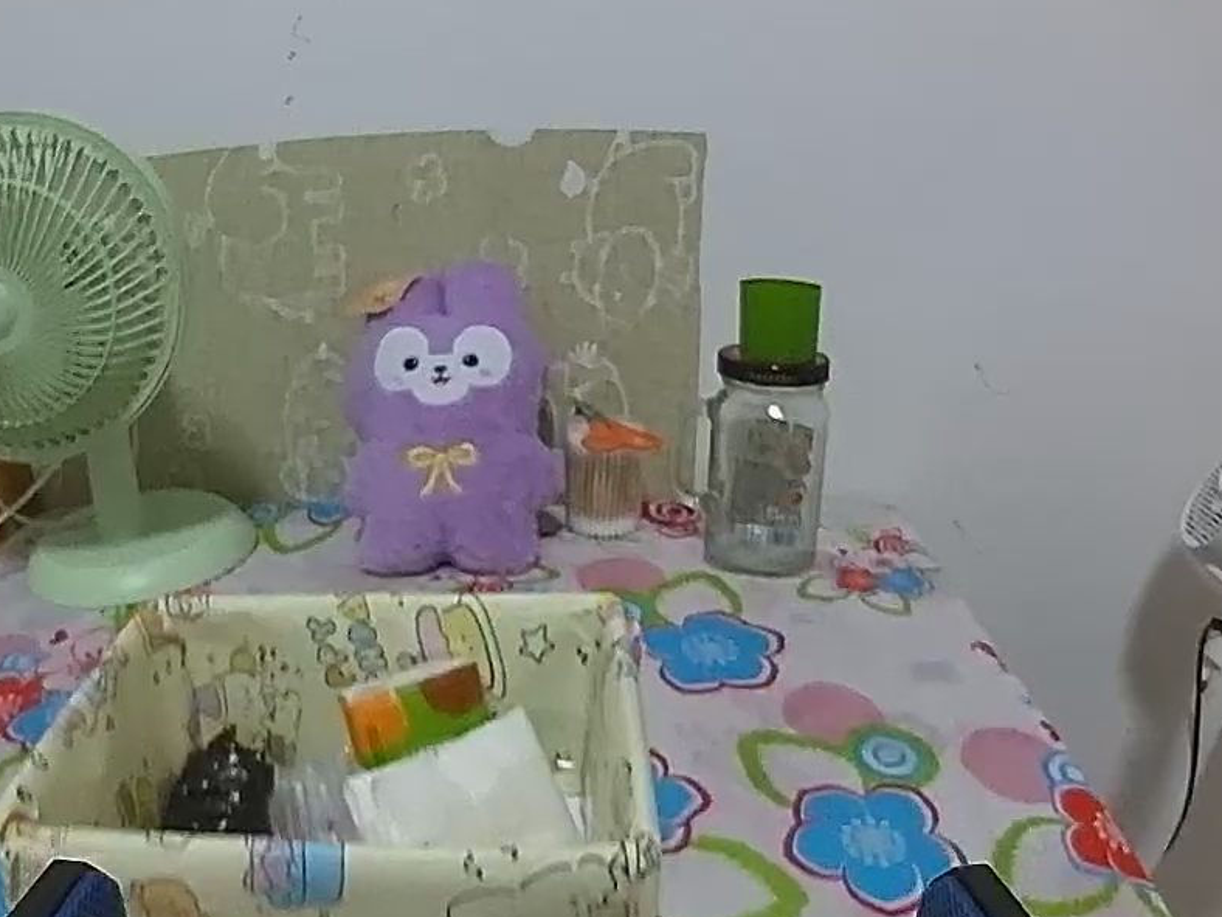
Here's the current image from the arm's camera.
Sweeping a sheet leftward across the whole view, which ends up covered first: the green desk fan or the purple plush toy?
Answer:
the purple plush toy
If a wiper moved leftward across the whole photo, which would it pass later, the purple plush toy or the green desk fan?
Answer:
the green desk fan
